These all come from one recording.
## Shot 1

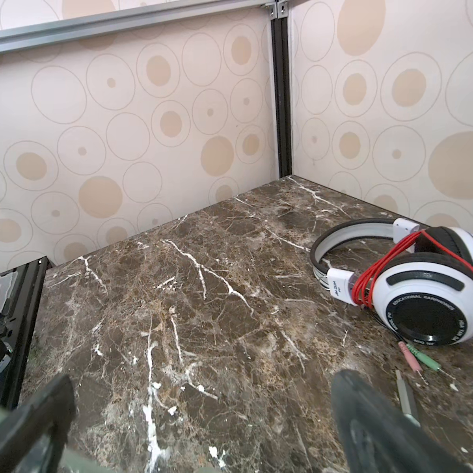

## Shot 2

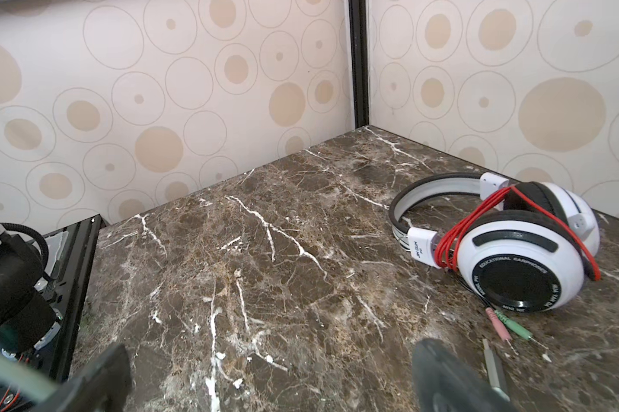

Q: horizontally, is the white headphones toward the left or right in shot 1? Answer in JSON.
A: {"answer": "right"}
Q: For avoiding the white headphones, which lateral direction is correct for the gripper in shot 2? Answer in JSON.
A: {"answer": "left"}
